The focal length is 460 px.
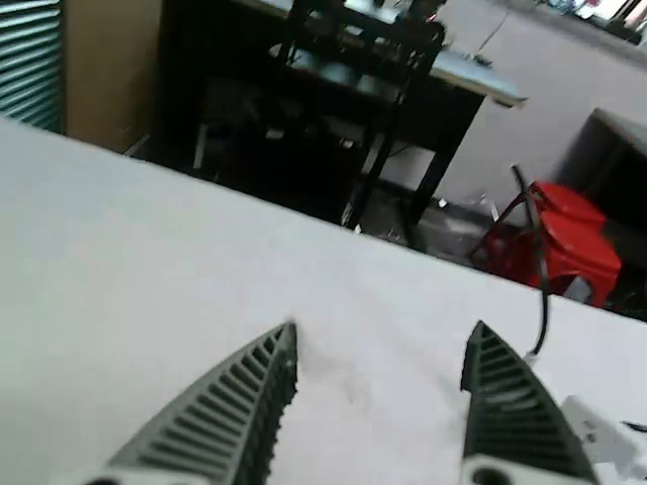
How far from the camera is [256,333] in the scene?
254 mm

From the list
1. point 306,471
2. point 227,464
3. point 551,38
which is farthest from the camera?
point 551,38

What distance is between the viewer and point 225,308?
258 millimetres

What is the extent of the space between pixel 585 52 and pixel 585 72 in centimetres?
7.1

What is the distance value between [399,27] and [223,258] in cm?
89.8

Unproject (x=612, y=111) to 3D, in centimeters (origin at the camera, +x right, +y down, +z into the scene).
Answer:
(108.5, -45.4, 166.7)

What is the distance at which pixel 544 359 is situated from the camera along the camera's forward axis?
32.4 centimetres

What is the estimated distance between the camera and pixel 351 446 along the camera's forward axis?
226 millimetres

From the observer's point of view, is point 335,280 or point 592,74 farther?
point 592,74

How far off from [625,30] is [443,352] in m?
1.82

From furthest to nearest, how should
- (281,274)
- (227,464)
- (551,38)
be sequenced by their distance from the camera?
(551,38)
(281,274)
(227,464)

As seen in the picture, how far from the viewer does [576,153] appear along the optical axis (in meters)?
1.77

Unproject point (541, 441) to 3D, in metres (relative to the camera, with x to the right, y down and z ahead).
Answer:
(0.039, 0.035, 0.078)

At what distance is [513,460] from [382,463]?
16.6 centimetres

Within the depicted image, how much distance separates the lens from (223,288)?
0.27 m

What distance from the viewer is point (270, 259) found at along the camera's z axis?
297mm

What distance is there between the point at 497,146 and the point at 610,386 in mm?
1625

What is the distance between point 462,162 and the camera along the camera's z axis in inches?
73.24

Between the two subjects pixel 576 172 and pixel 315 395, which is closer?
pixel 315 395

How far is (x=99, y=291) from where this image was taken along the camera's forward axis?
23.9 cm

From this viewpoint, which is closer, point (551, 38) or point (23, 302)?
point (23, 302)

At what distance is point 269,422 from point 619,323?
15.69 inches

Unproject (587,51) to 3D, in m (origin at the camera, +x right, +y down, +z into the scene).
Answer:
(0.935, -0.632, 1.562)
